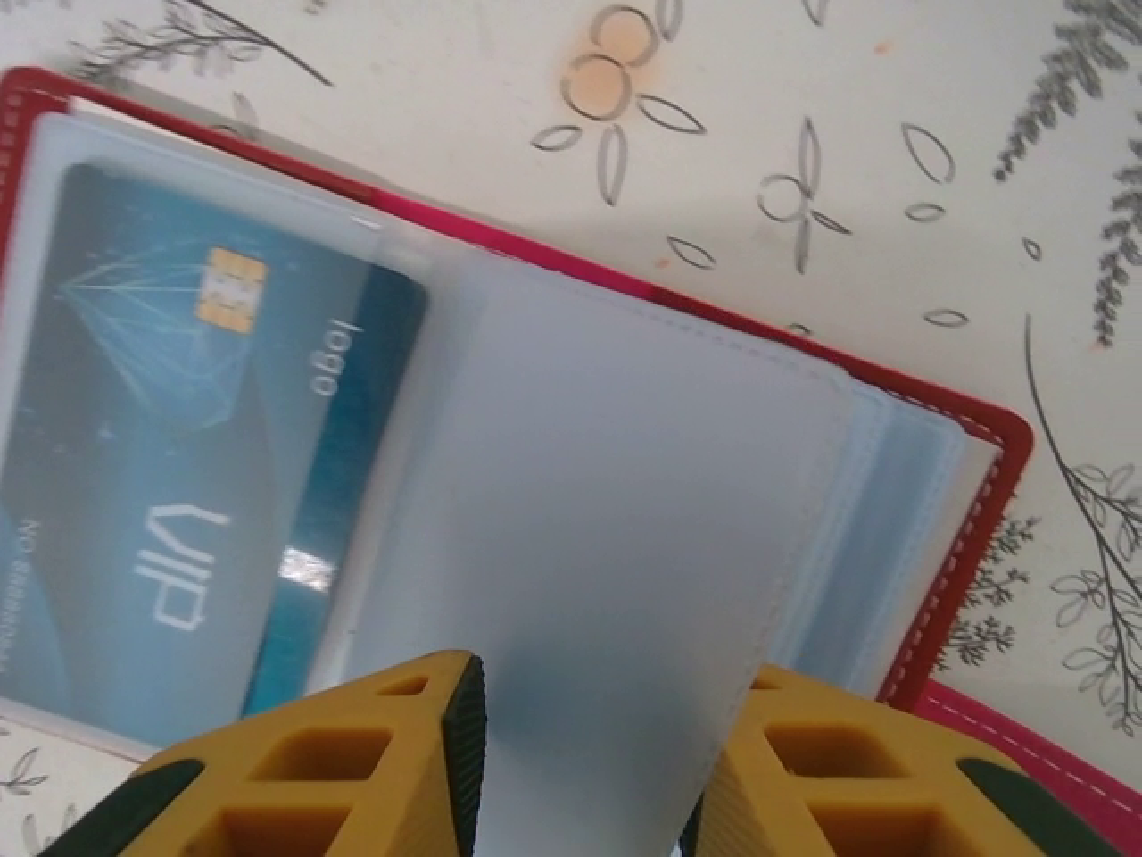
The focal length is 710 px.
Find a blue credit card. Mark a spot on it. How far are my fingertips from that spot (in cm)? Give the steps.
Where the fingertips would meet: pixel (577, 683), depth ≈ 9.4 cm
Blue credit card: pixel (216, 365), depth ≈ 10.4 cm
Ahead = object depth - fingertip depth = 10.4 - 9.4 = 1.0 cm
Right of the fingertips ≈ -5.4 cm
Down from the fingertips ≈ -4.3 cm
Distance = √(ahead² + right² + down²) = √(1.0² + (-5.4)² + (-4.3)²) = 7.0 cm
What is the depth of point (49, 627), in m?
0.11
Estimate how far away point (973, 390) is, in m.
0.10
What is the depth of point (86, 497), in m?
0.11
